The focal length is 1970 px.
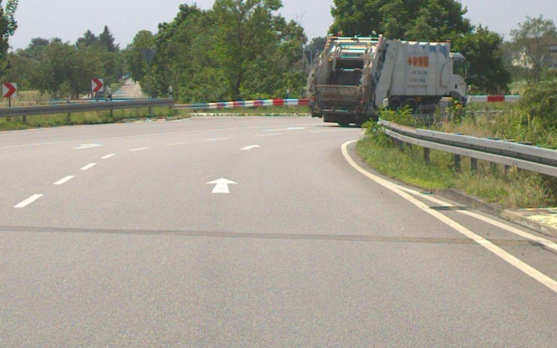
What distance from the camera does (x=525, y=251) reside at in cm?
1797

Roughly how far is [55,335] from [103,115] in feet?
203

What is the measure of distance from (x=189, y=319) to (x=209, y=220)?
909cm

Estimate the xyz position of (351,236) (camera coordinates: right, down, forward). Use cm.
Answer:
(71, 61, 1928)

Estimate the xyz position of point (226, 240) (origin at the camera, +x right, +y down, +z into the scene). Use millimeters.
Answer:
(-489, 621, 18593)

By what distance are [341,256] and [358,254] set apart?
490 mm

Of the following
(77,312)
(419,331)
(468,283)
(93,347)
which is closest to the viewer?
(93,347)

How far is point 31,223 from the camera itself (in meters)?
20.3

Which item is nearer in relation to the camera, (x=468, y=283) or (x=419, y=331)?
(x=419, y=331)

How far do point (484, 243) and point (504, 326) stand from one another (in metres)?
6.47

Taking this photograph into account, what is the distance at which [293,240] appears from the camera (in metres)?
18.8

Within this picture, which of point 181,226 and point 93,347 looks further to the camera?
point 181,226

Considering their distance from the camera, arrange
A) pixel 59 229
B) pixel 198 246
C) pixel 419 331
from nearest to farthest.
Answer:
pixel 419 331 → pixel 198 246 → pixel 59 229

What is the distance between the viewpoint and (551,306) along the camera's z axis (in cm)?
1342

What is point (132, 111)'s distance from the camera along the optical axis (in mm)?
76600

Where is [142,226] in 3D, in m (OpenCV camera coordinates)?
(-1.42, 0.54, 20.46)

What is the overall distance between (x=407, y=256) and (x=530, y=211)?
17.2 ft

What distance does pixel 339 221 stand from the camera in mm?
21331

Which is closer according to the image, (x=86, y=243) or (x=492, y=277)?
(x=492, y=277)

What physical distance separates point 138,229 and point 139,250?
2.42 m

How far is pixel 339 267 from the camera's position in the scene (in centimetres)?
1605

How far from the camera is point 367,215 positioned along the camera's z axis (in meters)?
22.4

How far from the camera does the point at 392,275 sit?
50.6 ft
